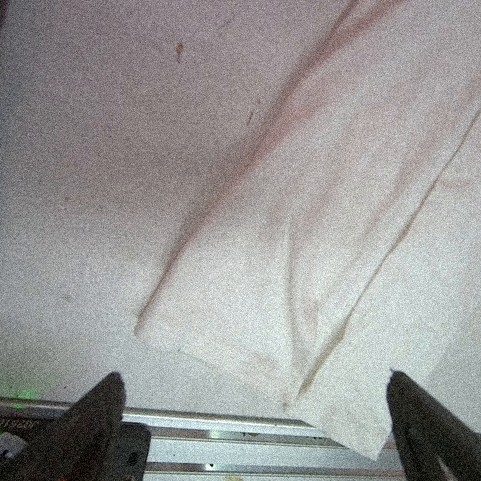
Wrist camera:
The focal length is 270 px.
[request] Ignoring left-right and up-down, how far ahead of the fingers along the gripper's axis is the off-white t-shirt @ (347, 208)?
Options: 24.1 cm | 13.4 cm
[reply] 13.4 cm
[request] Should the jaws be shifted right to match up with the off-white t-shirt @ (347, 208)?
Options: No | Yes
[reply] Yes
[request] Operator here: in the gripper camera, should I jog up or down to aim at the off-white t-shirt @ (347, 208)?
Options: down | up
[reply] up
